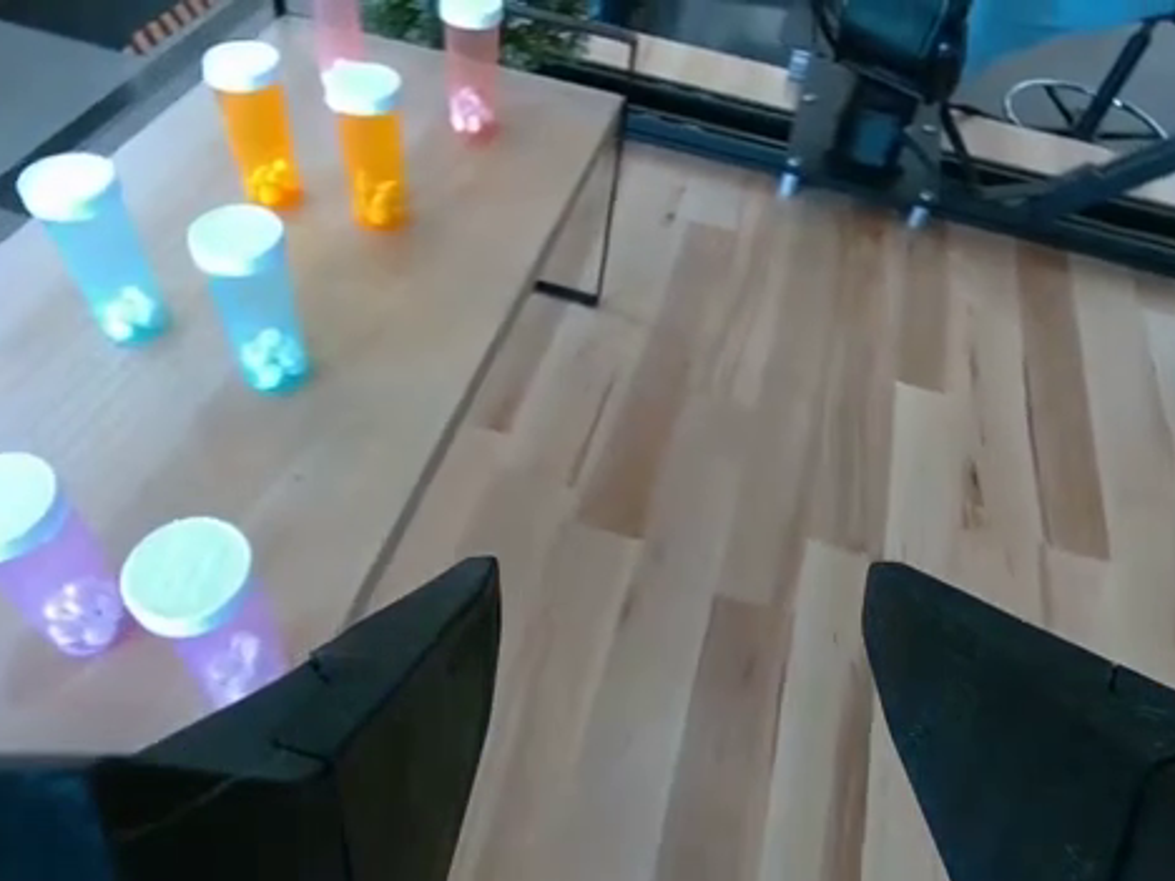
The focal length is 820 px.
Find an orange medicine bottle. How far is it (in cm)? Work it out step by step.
Pixel: (360, 84)
Edges: (360, 62), (368, 225)
Size in the image = sqrt((368 - 360)^2 + (225 - 62)^2) = 163 px
Actual size ≈ 6.3 cm
Depth = focal length * actual size / size in the image = 820 * 6.3 / 163 = 31.7 cm
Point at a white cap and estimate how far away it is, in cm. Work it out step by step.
Pixel: (187, 565)
Edges: (121, 577), (249, 577)
Size in the image = 249 - 121 = 128 px
Actual size ≈ 2.7 cm
Depth = focal length * actual size / size in the image = 820 * 2.7 / 128 = 17.3 cm
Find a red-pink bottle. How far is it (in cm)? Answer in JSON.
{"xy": [478, 99], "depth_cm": 39.1}
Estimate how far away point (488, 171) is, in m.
0.382
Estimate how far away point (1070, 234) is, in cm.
65.3
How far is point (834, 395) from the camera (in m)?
0.529
